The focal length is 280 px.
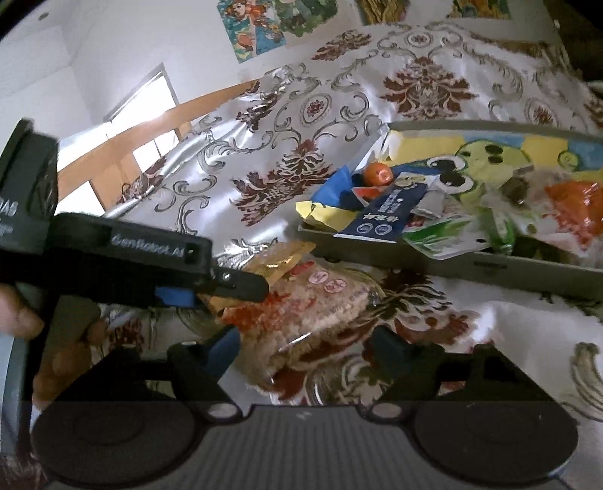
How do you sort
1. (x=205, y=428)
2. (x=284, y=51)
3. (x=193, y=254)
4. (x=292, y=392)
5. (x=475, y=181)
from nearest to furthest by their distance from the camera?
(x=205, y=428) < (x=193, y=254) < (x=292, y=392) < (x=475, y=181) < (x=284, y=51)

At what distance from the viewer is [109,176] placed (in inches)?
17.84

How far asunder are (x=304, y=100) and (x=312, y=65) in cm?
18.8

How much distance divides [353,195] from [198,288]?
202 millimetres

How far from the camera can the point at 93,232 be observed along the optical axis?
0.315 ft

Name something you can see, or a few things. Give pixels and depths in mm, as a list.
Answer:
- rice cake [313, 301]: 176 mm

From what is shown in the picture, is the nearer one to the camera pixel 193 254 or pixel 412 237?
pixel 193 254

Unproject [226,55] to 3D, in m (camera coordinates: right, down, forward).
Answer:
(-0.347, -0.912, 0.956)

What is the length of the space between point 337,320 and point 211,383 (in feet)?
0.360

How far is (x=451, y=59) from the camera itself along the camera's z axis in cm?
36.6

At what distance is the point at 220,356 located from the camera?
10.6 cm

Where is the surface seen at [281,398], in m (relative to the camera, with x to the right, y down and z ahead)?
(-0.014, 0.082, 0.153)

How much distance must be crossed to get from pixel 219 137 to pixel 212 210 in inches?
8.67

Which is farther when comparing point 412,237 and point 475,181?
point 475,181

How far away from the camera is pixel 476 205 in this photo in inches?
9.00

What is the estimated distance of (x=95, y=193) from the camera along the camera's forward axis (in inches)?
17.08

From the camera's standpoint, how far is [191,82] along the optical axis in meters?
1.112

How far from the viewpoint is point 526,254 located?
0.141 metres
